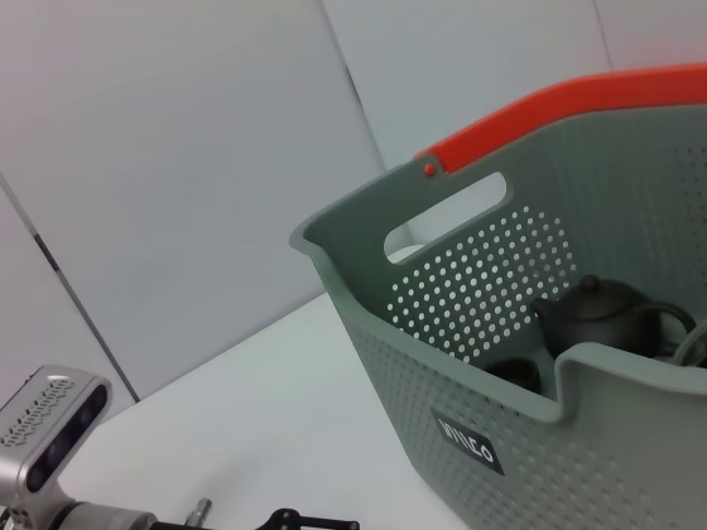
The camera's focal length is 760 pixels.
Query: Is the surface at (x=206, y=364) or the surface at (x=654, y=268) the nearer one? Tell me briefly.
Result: The surface at (x=654, y=268), by the look of it.
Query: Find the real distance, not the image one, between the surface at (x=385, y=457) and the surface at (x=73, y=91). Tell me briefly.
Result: Just about 49.0 centimetres.
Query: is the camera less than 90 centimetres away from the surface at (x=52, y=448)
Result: yes
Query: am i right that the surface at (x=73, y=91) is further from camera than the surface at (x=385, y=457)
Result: yes
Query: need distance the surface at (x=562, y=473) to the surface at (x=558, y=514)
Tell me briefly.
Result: Best guess: 3.5 centimetres.
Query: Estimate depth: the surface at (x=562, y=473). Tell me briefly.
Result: Close to 31.3 centimetres.
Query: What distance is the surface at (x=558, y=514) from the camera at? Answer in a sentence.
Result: I'd estimate 33.7 centimetres.
